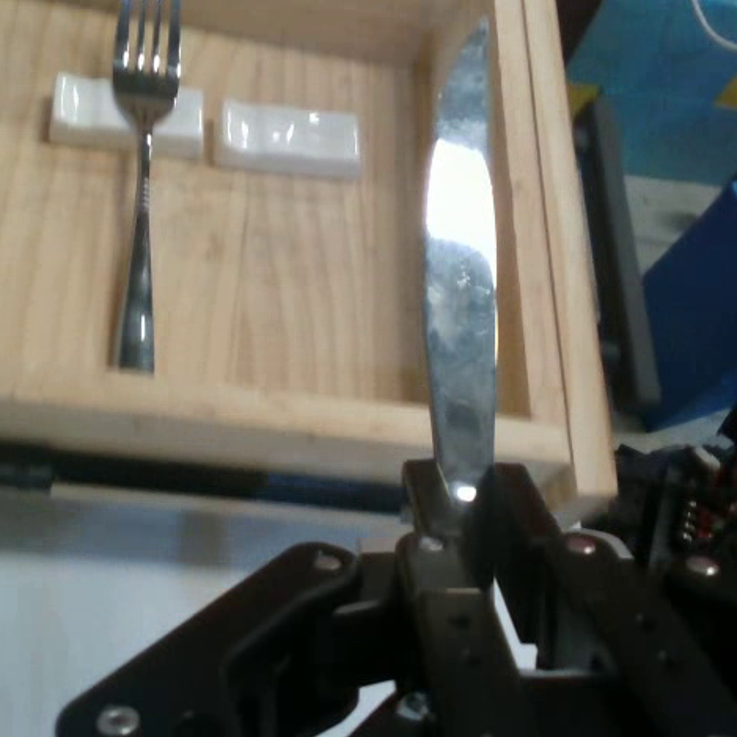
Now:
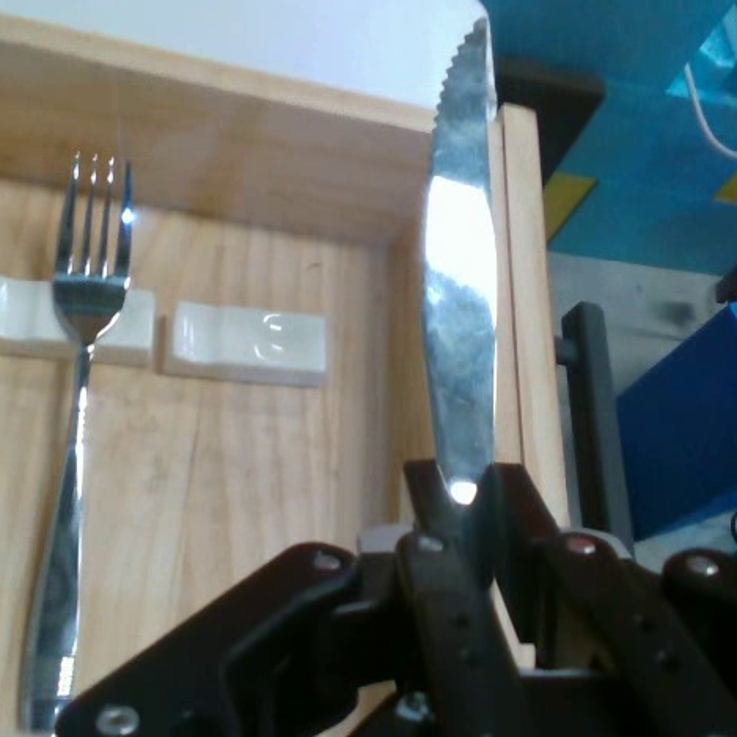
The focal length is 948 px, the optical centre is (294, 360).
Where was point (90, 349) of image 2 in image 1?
[148, 138]
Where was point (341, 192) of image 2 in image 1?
[369, 4]
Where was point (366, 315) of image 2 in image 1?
[395, 122]
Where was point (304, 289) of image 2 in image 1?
[336, 100]
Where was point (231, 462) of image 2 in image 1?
[279, 240]
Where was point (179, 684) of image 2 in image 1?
on the gripper
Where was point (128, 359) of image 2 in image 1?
[182, 151]
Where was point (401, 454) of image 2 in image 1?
hidden
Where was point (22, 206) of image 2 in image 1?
[78, 25]
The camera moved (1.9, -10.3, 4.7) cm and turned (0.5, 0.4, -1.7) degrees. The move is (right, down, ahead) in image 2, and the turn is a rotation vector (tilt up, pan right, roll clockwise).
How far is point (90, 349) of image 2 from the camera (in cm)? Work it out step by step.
Same point in image 1: (148, 138)
Lens distortion: small
With the camera's turn undone = (148, 138) rotated by (-0.5, -0.4, 1.7) degrees = (148, 142)
Shift in y = 142 - 349 = -207 px
Pixels from centre = 142 - 360 = -218 px
Depth = (focal length * move down - pixels from centre * move ahead) / shift = (948 * (-10.3) - (-218) * 4.7) / (-207) = (-9764.4 - (-1024.6)) / (-207) = -8739.8 / (-207) = 42.2 cm
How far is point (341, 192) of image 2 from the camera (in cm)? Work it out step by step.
Same point in image 1: (369, 4)
Lens distortion: small
With the camera's turn undone = (369, 4) rotated by (-0.5, -0.4, 1.7) degrees = (372, 16)
Shift in y = 16 - 192 = -176 px
Pixels from centre = 16 - 360 = -344 px
Depth = (focal length * move down - pixels from centre * move ahead) / shift = (948 * (-10.3) - (-344) * 4.7) / (-176) = (-9764.4 - (-1616.8)) / (-176) = -8147.6 / (-176) = 46.3 cm
